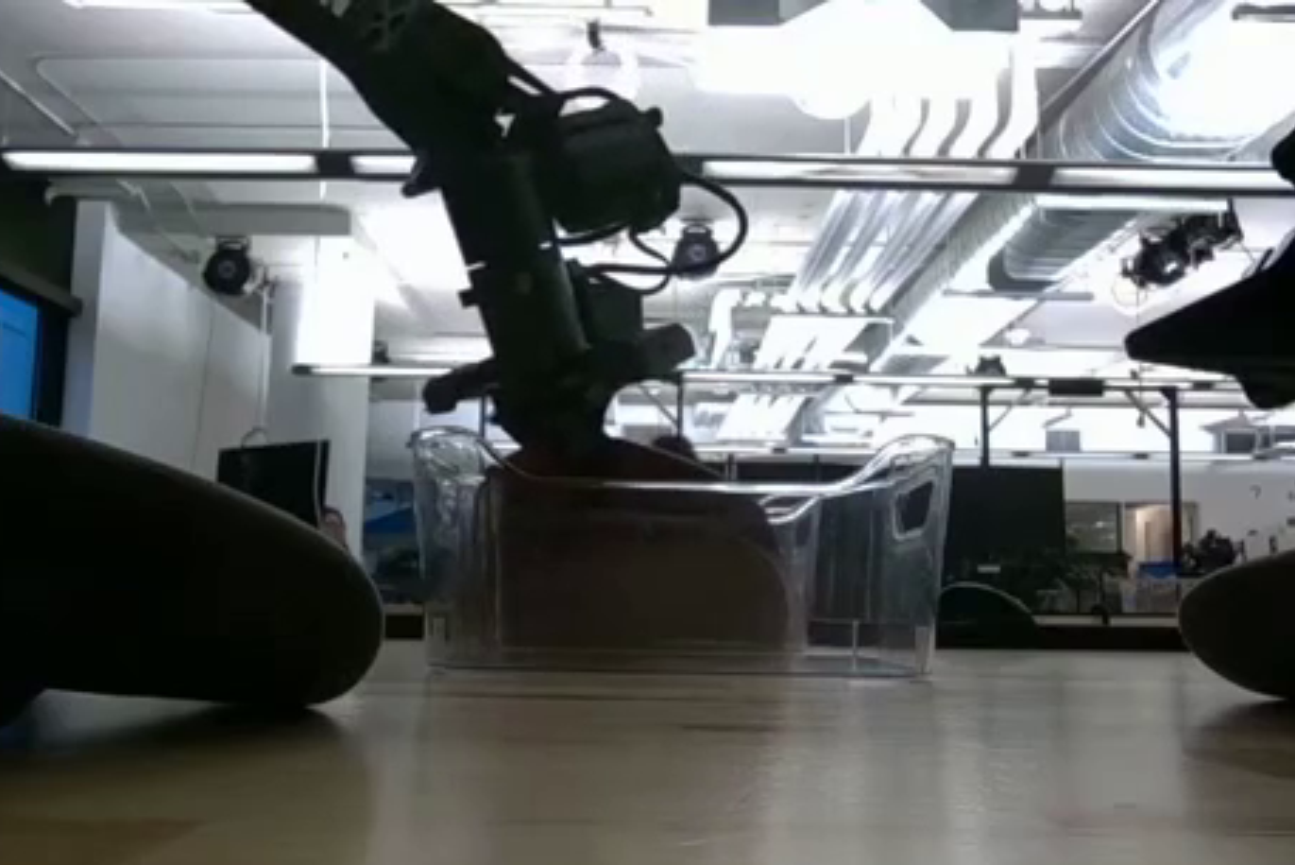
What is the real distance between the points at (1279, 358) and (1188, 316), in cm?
3.8
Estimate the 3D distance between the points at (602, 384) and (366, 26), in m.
0.226
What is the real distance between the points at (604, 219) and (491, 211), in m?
0.075
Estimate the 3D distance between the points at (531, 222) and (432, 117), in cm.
7.7
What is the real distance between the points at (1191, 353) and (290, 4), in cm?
47.1
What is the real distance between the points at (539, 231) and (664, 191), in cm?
8.7
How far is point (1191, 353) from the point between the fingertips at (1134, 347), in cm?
2.2
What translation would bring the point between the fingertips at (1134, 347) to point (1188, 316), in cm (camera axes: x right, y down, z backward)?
1.6, -1.1, 1.3
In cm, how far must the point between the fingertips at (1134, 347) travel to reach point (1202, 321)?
2.7
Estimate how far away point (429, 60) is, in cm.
48.9
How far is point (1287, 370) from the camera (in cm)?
39.4
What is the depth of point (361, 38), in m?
0.489
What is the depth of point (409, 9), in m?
0.492
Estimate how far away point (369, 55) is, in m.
0.487
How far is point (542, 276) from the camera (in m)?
0.521
